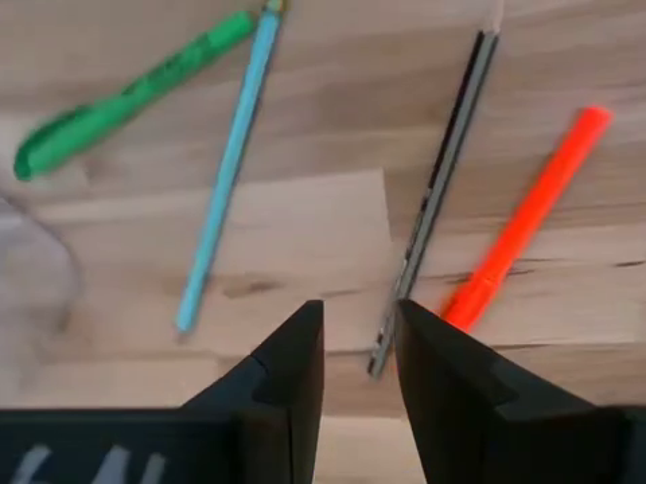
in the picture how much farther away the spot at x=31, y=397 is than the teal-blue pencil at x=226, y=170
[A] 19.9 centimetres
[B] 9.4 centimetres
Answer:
B
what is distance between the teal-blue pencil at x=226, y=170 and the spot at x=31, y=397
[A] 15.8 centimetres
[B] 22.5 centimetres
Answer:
B
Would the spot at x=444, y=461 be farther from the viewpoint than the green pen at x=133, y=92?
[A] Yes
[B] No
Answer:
B
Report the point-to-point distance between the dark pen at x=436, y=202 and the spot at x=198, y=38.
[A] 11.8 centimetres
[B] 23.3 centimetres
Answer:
A
